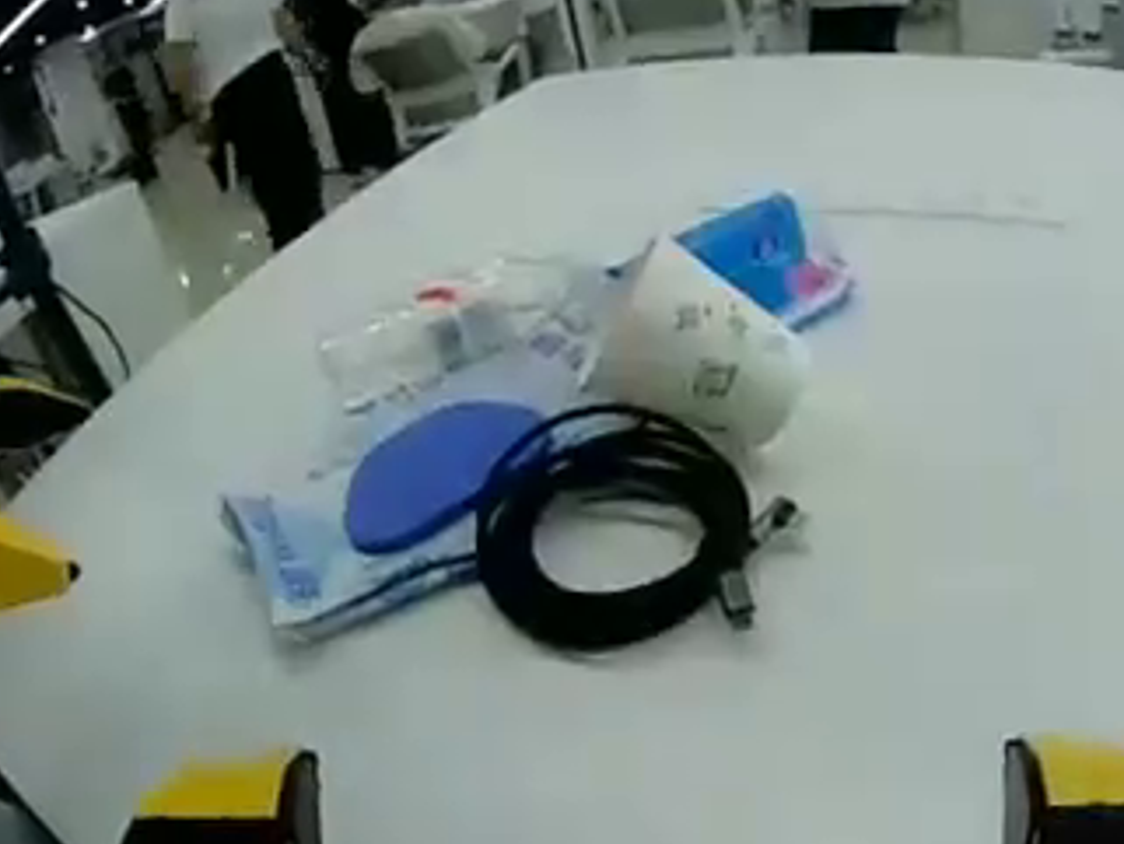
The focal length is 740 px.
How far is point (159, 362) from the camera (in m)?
0.551
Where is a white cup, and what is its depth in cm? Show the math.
Location: (695, 351)
Endpoints: (619, 308), (797, 397)
Size in pixels = √((797 − 619)² + (397 − 308)²) = 199 px
Physical size ≈ 8.3 cm
Depth = focal length × physical size / size in pixels = 740 × 8.3 / 199 = 30.9 cm
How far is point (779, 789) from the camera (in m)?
0.206
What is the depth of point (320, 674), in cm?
26.8
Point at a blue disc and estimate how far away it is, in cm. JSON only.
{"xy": [414, 481], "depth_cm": 33.5}
